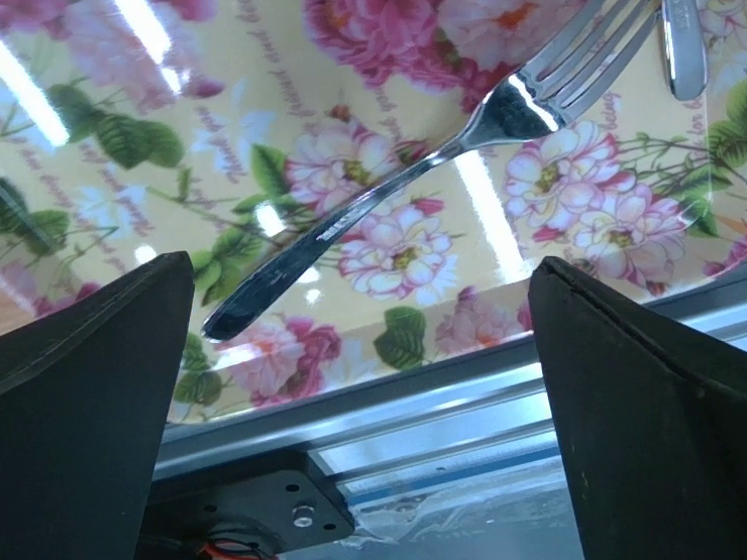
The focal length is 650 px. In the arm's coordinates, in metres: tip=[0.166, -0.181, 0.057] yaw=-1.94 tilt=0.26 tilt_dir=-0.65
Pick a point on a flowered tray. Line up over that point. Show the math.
Flowered tray: pixel (131, 33)
Going straight down, the gripper lands at: (347, 170)
Gap right in the image ≈ -0.050 m
Gap up in the image ≈ 0.043 m
Image right, in the arm's axes = (cos(yaw), sin(yaw)) = (cos(-1.94), sin(-1.94)) = (-0.361, -0.933)
Image up, in the arm's axes = (-sin(yaw), cos(yaw)) = (0.933, -0.361)
Move = gap right × image right + gap up × image up = -0.050 × (-0.361, -0.933) + 0.043 × (0.933, -0.361) = (0.058, 0.031) m
Target = tip + move = (0.166, -0.181) + (0.058, 0.031) = (0.224, -0.150) m
Distance to move = √(0.058² + 0.031²) = 0.066 m
Lined up before moving (within 0.02 m)? 0.066 ≥ 0.02, so no
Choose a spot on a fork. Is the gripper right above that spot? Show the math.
Fork: pixel (535, 102)
Going straight down, the gripper lands at: (347, 170)
Gap right in the image ≈ 0.050 m
Gap up in the image ≈ 0.020 m
Image right, in the arm's axes = (cos(yaw), sin(yaw)) = (cos(-1.94), sin(-1.94)) = (-0.361, -0.933)
Image up, in the arm's axes = (-sin(yaw), cos(yaw)) = (0.933, -0.361)
Move = gap right × image right + gap up × image up = 0.050 × (-0.361, -0.933) + 0.020 × (0.933, -0.361) = (0.001, -0.054) m
Target = tip + move = (0.166, -0.181) + (0.001, -0.054) = (0.167, -0.235) m
Distance to move = √(0.001² + (-0.054)²) = 0.054 m
Lined up (within 0.02 m)? 0.054 ≥ 0.02, so no
